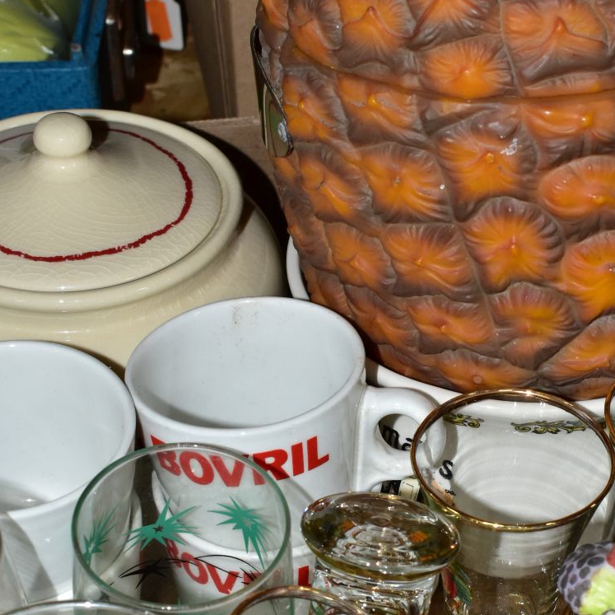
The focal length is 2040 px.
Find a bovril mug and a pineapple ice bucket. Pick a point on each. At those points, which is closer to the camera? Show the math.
Bovril mug: pixel (270, 394), depth ≈ 68.0 cm
Pineapple ice bucket: pixel (525, 45), depth ≈ 57.8 cm
Comparison: 57.8 < 68.0
Closer: pineapple ice bucket
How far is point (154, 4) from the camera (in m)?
0.968
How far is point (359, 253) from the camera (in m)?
0.628
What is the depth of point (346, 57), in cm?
59.6
